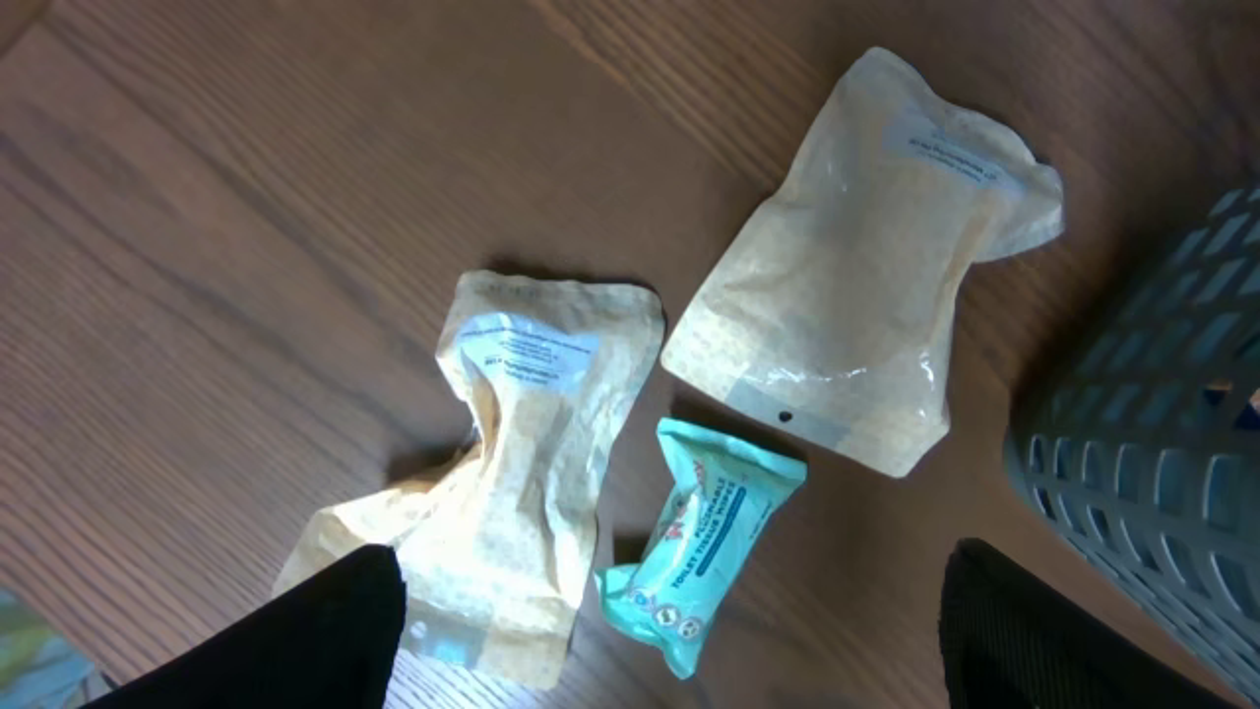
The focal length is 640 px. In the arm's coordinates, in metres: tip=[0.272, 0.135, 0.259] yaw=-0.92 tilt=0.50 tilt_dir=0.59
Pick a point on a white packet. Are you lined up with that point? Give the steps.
White packet: at (916, 195)
Where the gripper would land: (618, 435)
Offset right in the image ≈ 0.151 m
Offset up in the image ≈ 0.126 m
Image right, in the arm's axes = (cos(yaw), sin(yaw)) = (cos(-0.92), sin(-0.92)) = (0.606, -0.796)
Image up, in the arm's axes = (-sin(yaw), cos(yaw)) = (0.796, 0.606)
Move = offset right × image right + offset up × image up = 0.151 × (0.606, -0.796) + 0.126 × (0.796, 0.606) = (0.192, -0.044) m
Goal = tip + move = (0.272, 0.135) + (0.192, -0.044) = (0.464, 0.091) m
Length of the move = √(0.192² + (-0.044)²) = 0.197 m
Lined up (within 0.02 m)? 0.197 ≥ 0.02, so no
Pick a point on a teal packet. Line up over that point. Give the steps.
Teal packet: at (662, 591)
Where the gripper would land: (618, 435)
Offset right in the image ≈ 0.023 m
Offset up in the image ≈ -0.075 m
Image right, in the arm's axes = (cos(yaw), sin(yaw)) = (cos(-0.92), sin(-0.92)) = (0.606, -0.796)
Image up, in the arm's axes = (-sin(yaw), cos(yaw)) = (0.796, 0.606)
Move = offset right × image right + offset up × image up = 0.023 × (0.606, -0.796) + (-0.075) × (0.796, 0.606) = (-0.046, -0.064) m
Goal = tip + move = (0.272, 0.135) + (-0.046, -0.064) = (0.226, 0.071) m
Length of the move = √((-0.046)² + (-0.064)²) = 0.079 m
Lined up before the move (within 0.02 m)? 0.079 ≥ 0.02, so no
